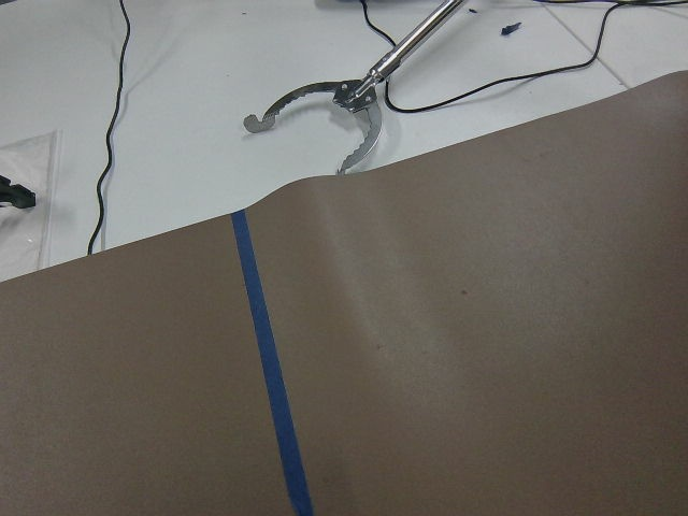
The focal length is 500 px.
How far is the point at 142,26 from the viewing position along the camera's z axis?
714mm

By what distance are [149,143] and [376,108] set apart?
262 mm

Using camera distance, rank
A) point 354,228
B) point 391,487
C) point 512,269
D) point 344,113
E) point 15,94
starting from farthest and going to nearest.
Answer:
point 15,94 > point 344,113 > point 354,228 > point 512,269 > point 391,487

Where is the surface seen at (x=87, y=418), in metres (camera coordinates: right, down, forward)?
(-0.147, 0.090, 0.285)

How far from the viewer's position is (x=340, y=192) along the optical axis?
354mm

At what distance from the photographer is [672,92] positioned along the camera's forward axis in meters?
0.366

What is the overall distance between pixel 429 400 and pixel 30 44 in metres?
0.787

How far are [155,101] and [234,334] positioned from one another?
42.7 cm

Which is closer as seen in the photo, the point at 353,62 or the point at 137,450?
the point at 137,450

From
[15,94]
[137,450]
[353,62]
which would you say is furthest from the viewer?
[15,94]

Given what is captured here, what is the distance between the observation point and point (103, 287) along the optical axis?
33.5 centimetres

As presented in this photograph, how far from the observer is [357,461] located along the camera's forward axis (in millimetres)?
253

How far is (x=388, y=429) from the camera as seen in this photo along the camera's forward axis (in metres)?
0.260

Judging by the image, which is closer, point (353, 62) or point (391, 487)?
point (391, 487)

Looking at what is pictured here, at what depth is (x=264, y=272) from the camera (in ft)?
1.065

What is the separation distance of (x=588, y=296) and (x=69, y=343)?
1.037 feet

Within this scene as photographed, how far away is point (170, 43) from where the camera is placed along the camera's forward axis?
68.1 cm

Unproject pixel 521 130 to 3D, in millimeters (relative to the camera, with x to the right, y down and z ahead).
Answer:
(130, -95, 365)

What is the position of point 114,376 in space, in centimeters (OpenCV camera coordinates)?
(-13.7, 6.9, 29.7)

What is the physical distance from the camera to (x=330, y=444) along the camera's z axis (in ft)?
0.851

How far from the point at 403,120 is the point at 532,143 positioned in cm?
21.0

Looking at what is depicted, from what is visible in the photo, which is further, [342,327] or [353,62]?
[353,62]

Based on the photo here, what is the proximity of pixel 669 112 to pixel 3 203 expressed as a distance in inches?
24.53
